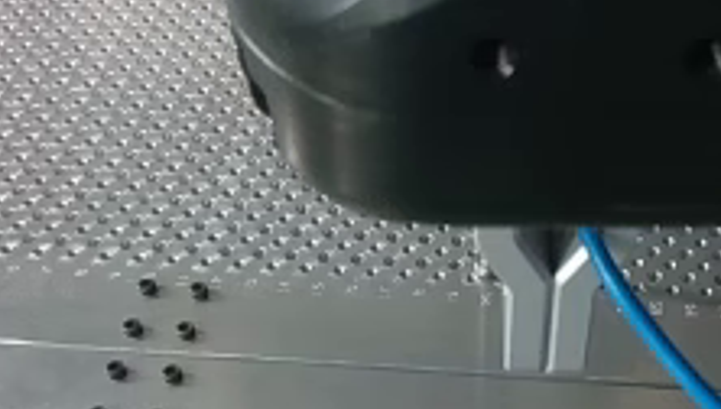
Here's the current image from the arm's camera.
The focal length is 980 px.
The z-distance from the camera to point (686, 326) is 21.5 inches.
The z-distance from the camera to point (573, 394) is 20.4 inches.
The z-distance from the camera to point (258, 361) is 21.6 inches.
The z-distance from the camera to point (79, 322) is 22.8 inches.
